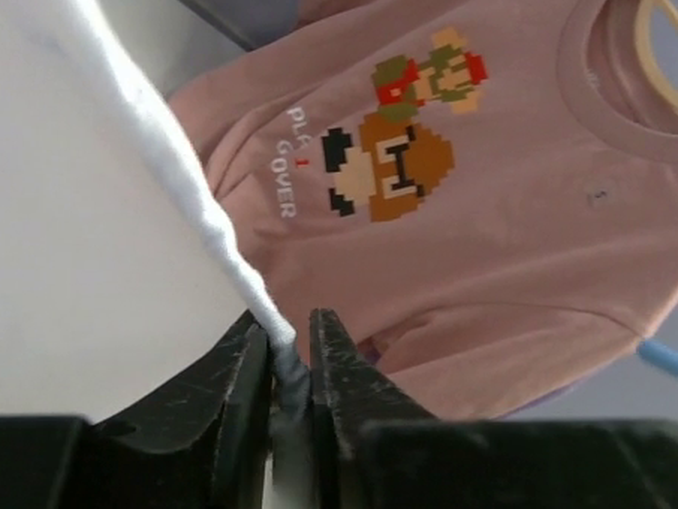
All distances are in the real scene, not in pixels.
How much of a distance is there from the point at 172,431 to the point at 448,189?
43.5 centimetres

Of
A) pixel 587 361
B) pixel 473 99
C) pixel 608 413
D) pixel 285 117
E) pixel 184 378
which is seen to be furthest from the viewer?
pixel 608 413

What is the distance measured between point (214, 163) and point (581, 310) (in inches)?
12.01

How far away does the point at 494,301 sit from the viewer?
0.437 m

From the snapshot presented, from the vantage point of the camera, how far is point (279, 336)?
4.93 inches

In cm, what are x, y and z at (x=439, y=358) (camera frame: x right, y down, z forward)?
(7.4, 7.7, 43.7)

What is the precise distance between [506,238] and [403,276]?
0.084m

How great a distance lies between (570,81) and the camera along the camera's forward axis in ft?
1.554

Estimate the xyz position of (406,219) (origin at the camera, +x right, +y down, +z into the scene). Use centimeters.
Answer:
(5.5, -2.9, 48.6)

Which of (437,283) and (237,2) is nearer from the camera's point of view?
(437,283)

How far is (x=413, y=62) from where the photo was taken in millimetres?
535

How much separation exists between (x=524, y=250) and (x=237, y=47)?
1.494 ft

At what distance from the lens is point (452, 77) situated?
1.710 feet

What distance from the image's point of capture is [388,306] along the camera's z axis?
18.47 inches

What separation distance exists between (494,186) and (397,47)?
0.168 meters

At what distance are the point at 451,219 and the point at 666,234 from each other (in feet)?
0.492

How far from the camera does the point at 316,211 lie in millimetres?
521

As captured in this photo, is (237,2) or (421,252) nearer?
(421,252)

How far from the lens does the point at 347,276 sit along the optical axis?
0.487m

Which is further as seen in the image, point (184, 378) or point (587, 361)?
point (587, 361)

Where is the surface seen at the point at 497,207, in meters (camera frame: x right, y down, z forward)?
(0.123, -0.037, 0.462)

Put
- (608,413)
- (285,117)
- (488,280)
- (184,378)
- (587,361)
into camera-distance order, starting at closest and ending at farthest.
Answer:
(184,378), (587,361), (488,280), (285,117), (608,413)

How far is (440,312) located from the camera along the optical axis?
450mm
